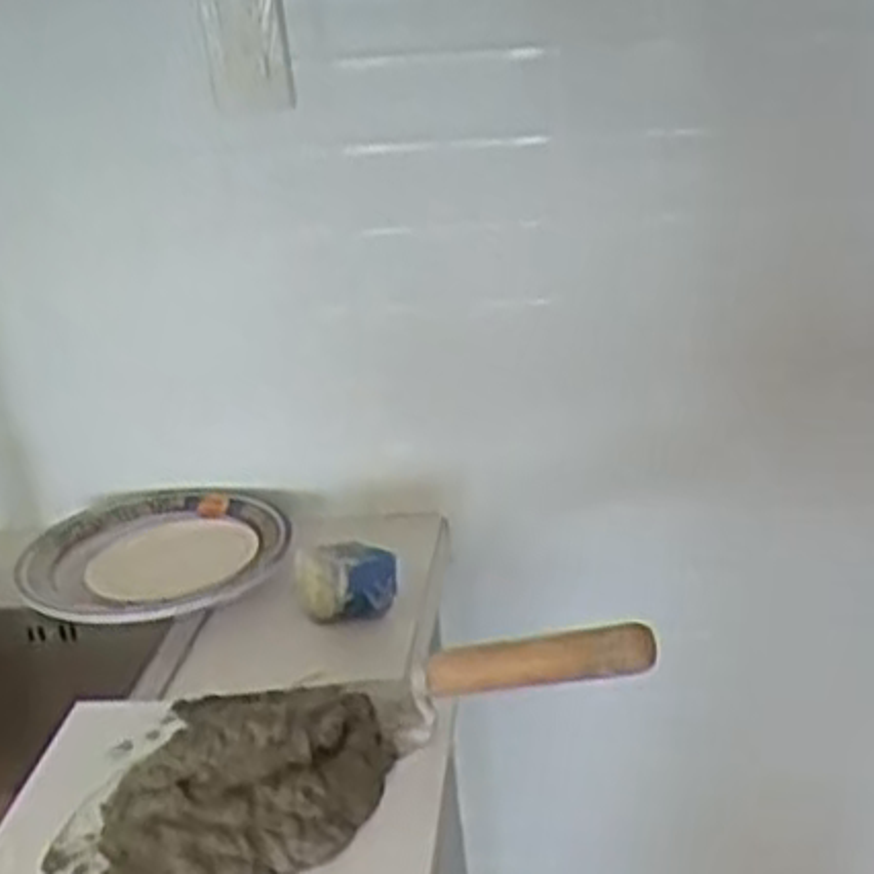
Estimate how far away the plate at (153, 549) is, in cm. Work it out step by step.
Endpoints: (13, 577), (291, 531)
Real span ≈ 27.4 cm
Span in pixels = √((291 - 13)² + (577 - 531)²) = 282 px
Focal length ≈ 1220 px
Distance = focal length × real span / span in pixels = 1220 × 27.4 / 282 = 118.5 cm
